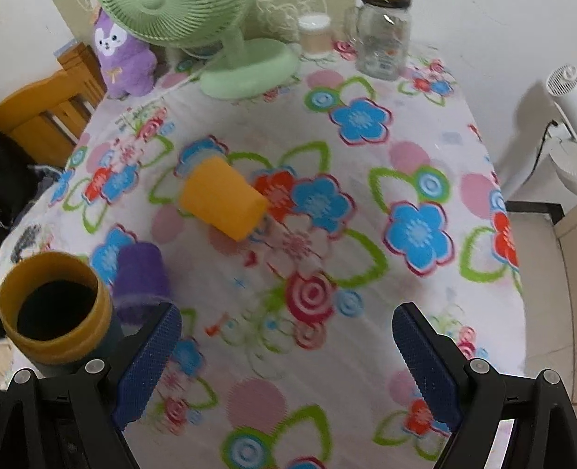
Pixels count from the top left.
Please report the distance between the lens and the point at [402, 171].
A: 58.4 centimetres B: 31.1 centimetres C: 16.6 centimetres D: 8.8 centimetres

B

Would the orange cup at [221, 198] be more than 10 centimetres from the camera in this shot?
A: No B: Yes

B

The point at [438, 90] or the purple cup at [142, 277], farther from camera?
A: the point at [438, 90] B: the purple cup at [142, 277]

A

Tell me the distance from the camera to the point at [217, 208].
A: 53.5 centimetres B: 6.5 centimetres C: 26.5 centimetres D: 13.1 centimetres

C

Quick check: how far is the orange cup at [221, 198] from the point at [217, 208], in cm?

1.1 centimetres.

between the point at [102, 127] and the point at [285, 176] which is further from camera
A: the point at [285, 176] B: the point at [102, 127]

B

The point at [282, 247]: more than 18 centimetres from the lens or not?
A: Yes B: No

A

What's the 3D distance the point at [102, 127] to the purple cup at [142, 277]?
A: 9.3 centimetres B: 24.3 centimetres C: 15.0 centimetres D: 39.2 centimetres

D

